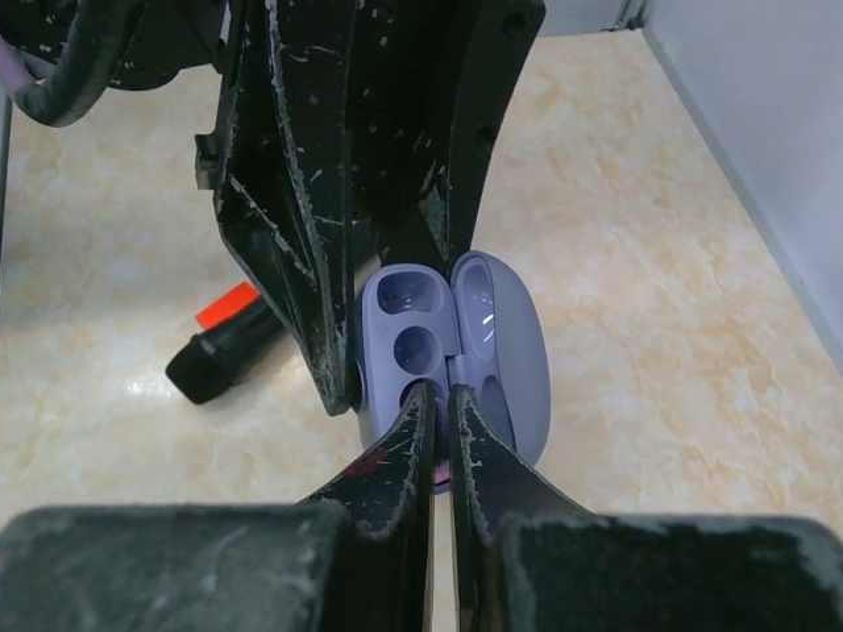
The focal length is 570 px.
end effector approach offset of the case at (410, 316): 0.7 in
